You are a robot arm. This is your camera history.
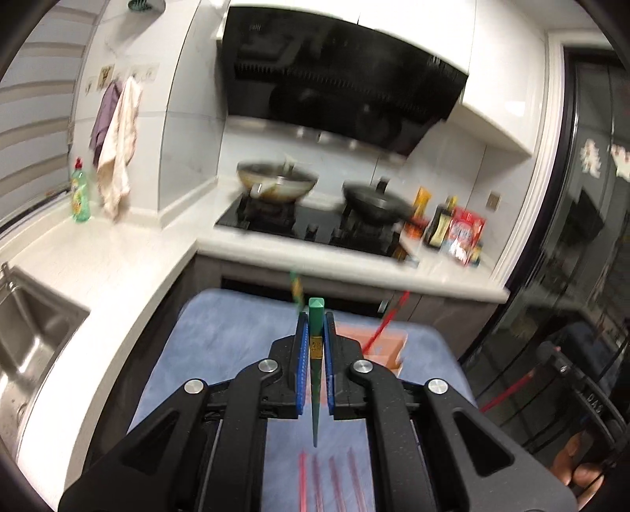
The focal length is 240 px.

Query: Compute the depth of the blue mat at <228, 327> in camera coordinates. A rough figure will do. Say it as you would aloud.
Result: forty-nine centimetres
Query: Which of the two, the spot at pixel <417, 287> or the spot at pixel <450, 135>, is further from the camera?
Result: the spot at pixel <450, 135>
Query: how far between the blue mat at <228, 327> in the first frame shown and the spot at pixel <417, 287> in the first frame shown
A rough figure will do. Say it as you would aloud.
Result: sixty-three centimetres
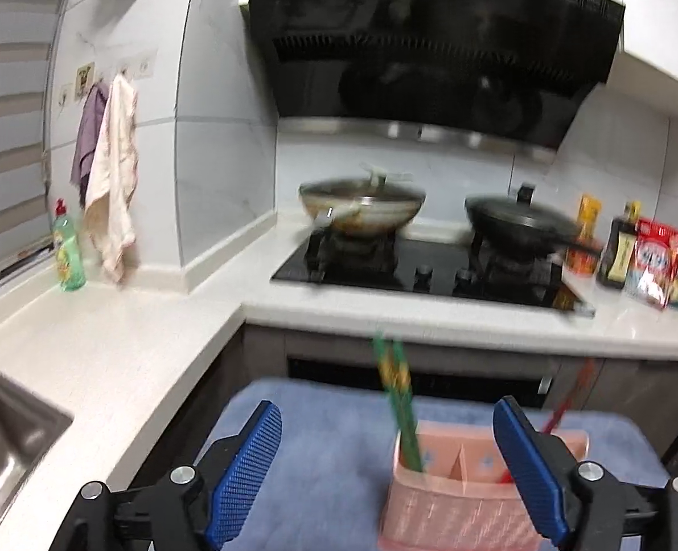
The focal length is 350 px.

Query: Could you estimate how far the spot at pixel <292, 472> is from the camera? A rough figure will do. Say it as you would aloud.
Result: thirty-eight centimetres
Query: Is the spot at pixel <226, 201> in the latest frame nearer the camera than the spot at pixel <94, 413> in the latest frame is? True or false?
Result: false
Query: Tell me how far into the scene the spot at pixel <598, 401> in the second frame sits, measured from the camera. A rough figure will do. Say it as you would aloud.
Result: sixty-four centimetres
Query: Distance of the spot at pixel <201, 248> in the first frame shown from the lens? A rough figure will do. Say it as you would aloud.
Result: sixty-seven centimetres
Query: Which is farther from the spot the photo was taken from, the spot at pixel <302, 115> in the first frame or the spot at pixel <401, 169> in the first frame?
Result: the spot at pixel <401, 169> in the first frame
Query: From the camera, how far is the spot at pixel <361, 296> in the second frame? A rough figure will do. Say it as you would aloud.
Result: seventy-one centimetres
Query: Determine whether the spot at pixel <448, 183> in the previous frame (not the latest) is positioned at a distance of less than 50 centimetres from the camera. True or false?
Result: false
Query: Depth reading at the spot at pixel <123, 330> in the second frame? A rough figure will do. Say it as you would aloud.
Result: fifty-five centimetres
